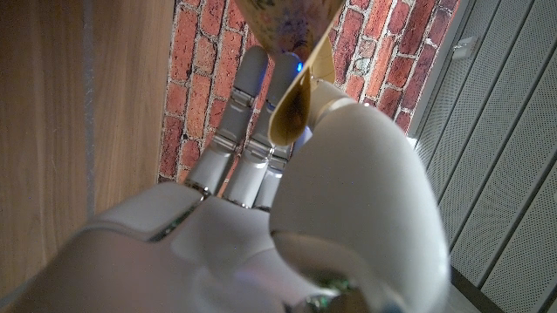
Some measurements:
Which one is closer up, the spot at pixel (157, 130) or the spot at pixel (440, 199)?
=> spot at pixel (157, 130)
Which one is closer up, the spot at pixel (455, 150) or the spot at pixel (442, 70)?
=> spot at pixel (455, 150)
Which one is closer up, the spot at pixel (67, 228) or the spot at pixel (359, 93)?
=> spot at pixel (67, 228)
What's the camera depth reading for the spot at pixel (140, 180)? Report lengths in centimetres. Digits only.
=> 59.8
Not the pixel distance, the real one: how far is the spot at pixel (440, 199) from the spot at pixel (67, 228)? Report lengths in centimetres. Digits only.
=> 172.6
